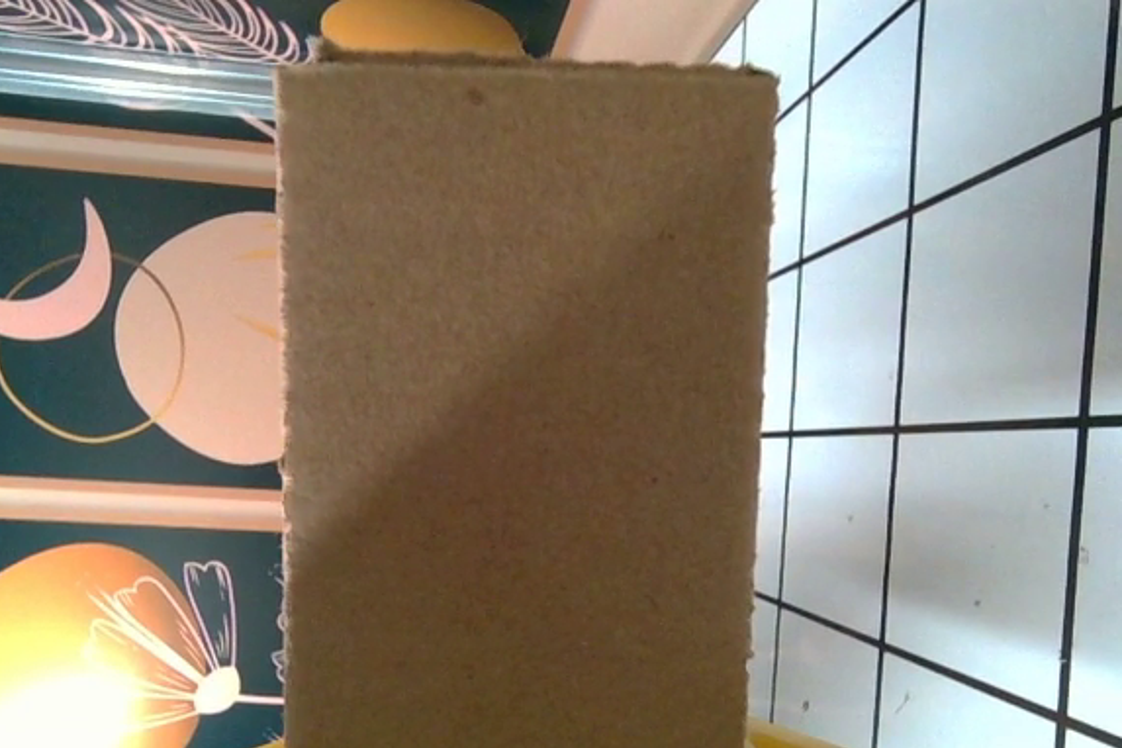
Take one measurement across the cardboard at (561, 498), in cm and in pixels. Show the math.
Real span ≈ 4.0 cm
Edge pixels: (288, 498), (754, 498)
Apparent span = 754 − 288 = 466 px
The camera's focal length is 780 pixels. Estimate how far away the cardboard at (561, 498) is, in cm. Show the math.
Depth = focal length × real span / apparent span = 780 × 4.0 / 466 = 6.7 cm
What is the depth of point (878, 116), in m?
0.38
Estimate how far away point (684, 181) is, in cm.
6.2
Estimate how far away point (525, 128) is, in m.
0.06
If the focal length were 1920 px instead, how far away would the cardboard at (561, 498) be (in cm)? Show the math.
Depth = focal length × real span / apparent span = 1920 × 4.0 / 466 = 16.5 cm
